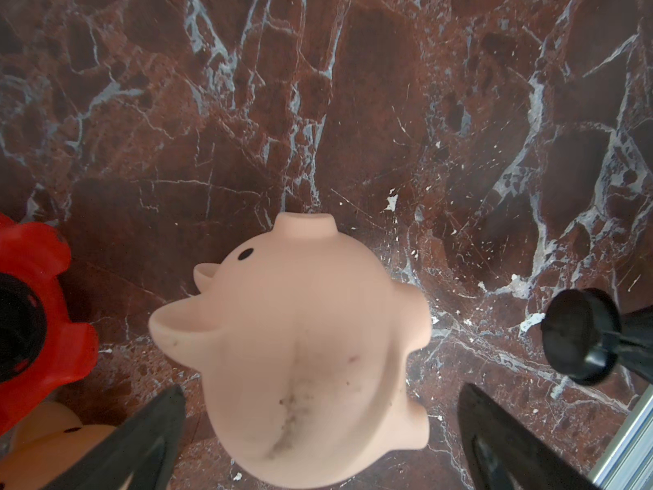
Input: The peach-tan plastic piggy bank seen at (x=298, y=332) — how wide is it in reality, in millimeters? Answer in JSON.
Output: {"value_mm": 97}
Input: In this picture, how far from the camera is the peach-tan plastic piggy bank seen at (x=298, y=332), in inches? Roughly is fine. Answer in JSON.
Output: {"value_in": 4}
